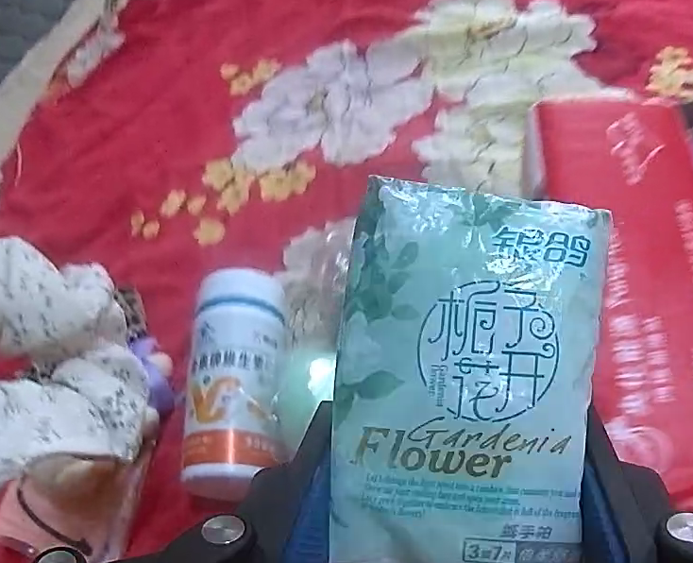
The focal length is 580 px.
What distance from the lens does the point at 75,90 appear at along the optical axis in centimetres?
60.4

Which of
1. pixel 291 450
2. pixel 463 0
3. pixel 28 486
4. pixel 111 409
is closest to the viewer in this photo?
pixel 111 409

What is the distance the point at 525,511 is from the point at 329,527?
3.5cm

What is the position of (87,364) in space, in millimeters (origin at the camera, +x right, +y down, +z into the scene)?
(-77, 24, 159)

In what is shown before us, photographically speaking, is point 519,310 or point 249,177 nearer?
point 519,310

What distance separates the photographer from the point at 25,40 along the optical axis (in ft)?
2.653

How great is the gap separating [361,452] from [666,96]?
34.6 cm

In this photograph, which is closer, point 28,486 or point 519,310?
point 519,310

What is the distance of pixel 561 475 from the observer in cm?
8.9

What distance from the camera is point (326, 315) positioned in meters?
0.294

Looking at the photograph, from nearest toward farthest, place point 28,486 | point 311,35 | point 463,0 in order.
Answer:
point 28,486 → point 463,0 → point 311,35

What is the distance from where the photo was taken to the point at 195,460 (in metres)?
0.246

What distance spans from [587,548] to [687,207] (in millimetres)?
154

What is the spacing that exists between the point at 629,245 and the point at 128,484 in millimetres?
265

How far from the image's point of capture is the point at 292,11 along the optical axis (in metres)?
0.540

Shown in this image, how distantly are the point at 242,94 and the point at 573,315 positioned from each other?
1.422 feet

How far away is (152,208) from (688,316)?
0.367 metres

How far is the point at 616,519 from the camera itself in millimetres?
76

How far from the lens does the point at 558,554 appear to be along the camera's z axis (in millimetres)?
87

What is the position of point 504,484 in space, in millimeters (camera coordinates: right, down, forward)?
(25, 34, 91)

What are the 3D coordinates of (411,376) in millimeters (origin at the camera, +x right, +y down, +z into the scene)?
(11, 16, 99)

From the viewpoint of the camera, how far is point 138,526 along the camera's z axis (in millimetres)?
268

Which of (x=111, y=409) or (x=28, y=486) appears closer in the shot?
(x=111, y=409)
